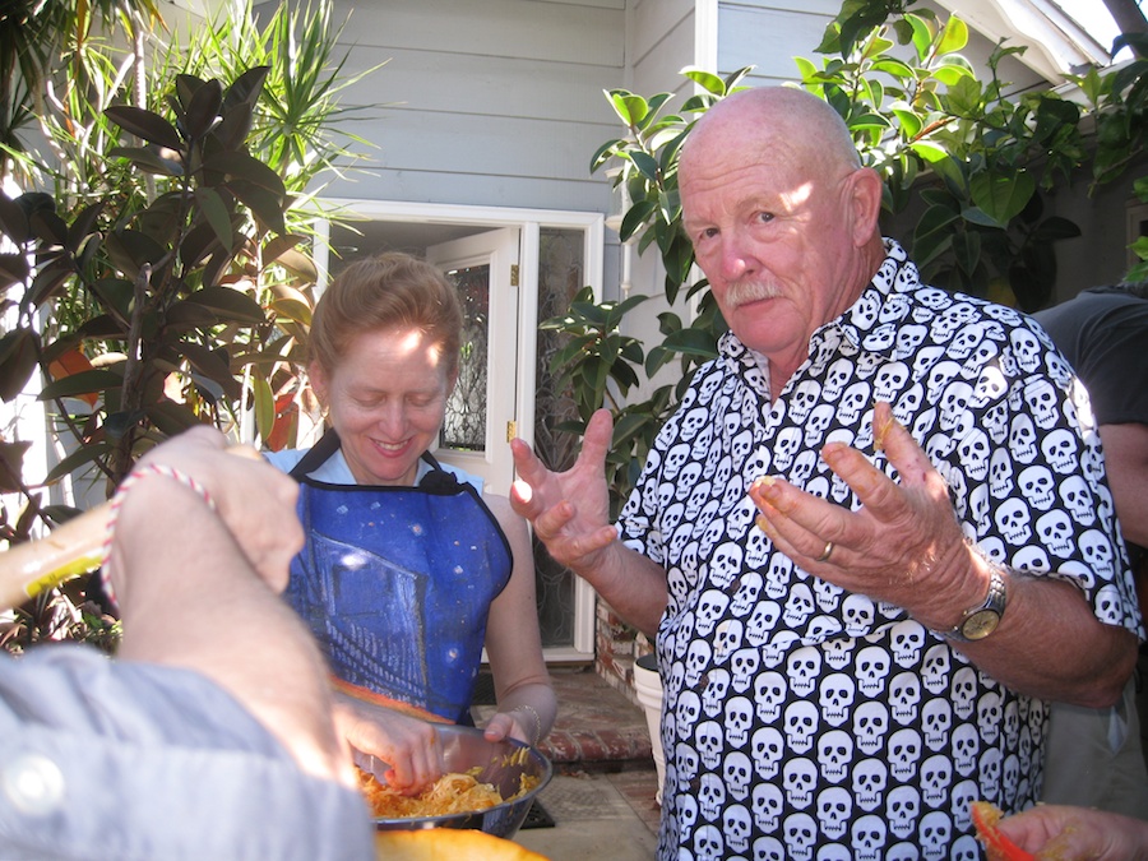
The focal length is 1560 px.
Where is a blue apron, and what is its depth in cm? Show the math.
Location: (398, 582)
Endpoints: (329, 431), (462, 722)
Size in the image = √((462 − 329)² + (722 − 431)²) = 320 px
Physical size ≈ 32.2 cm
Distance = focal length × physical size / size in the image = 1560 × 32.2 / 320 = 157.0 cm
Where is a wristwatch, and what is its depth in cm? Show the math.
Location: (984, 611)
Endpoints: (963, 642), (1003, 569)
Size in the image = √((1003 − 963)² + (642 − 569)²) = 83 px
Physical size ≈ 6.8 cm
Distance = focal length × physical size / size in the image = 1560 × 6.8 / 83 = 127.8 cm
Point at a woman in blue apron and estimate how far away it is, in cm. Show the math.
Location: (406, 529)
Endpoints: (364, 262), (436, 774)
Size in the image = √((436 − 364)² + (774 − 262)²) = 517 px
Physical size ≈ 53.6 cm
Distance = focal length × physical size / size in the image = 1560 × 53.6 / 517 = 161.7 cm
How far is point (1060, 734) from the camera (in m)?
1.501
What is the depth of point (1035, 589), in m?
1.306
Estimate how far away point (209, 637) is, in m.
0.834
